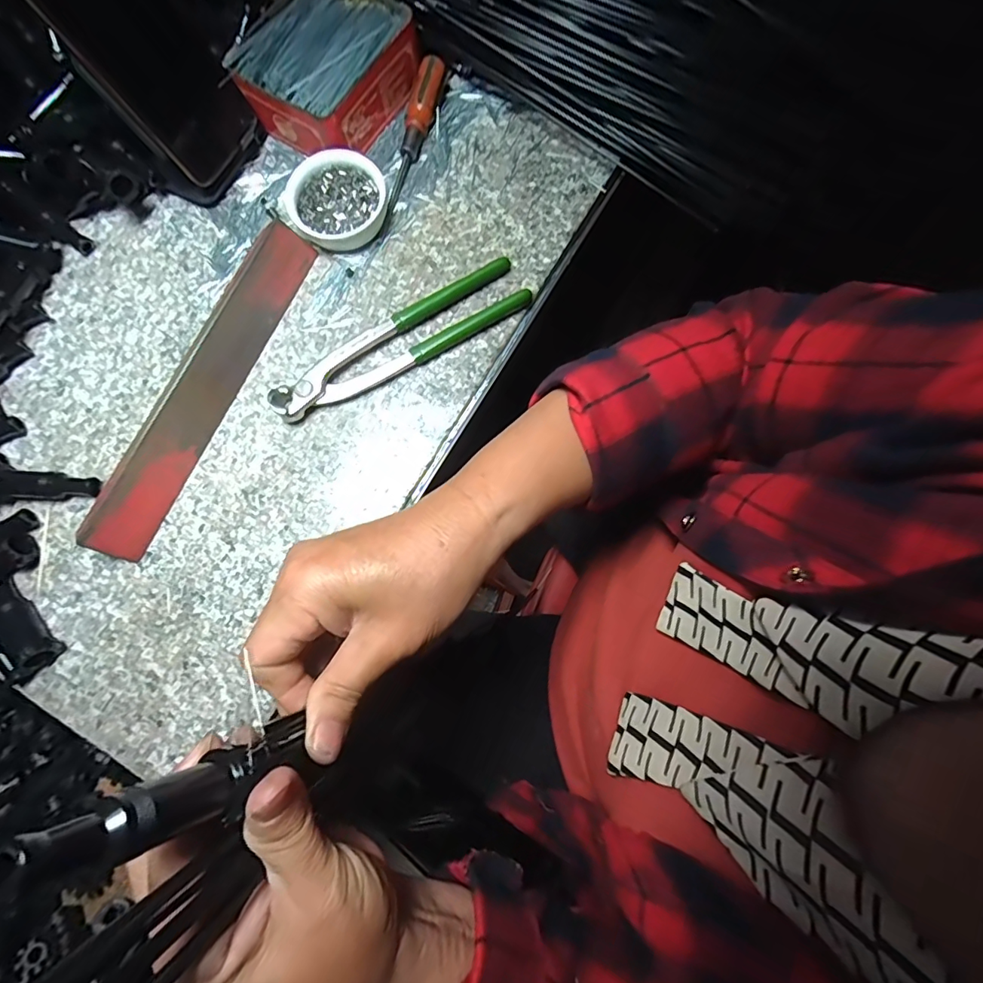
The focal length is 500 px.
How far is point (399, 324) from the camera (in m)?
0.353
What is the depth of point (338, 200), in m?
0.362
